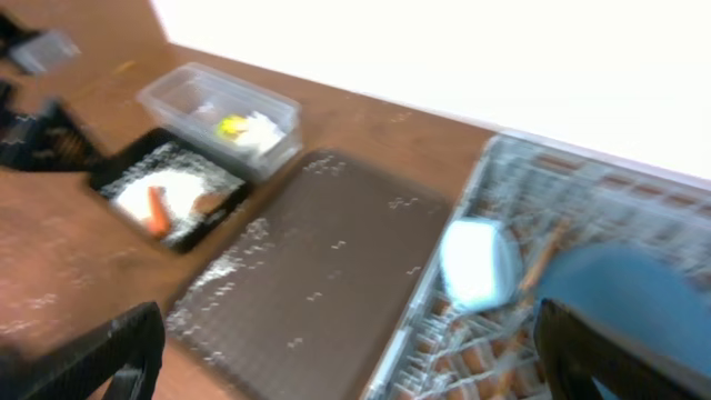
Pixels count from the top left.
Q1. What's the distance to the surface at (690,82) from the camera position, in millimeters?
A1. around 512 millimeters

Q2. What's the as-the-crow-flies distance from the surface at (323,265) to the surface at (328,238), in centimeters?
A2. around 4.7 centimeters

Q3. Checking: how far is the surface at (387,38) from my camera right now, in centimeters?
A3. around 69.9 centimeters

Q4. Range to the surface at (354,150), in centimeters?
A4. around 70.3 centimeters

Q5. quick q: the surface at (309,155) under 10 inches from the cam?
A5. no

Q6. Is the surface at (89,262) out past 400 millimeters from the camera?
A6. yes

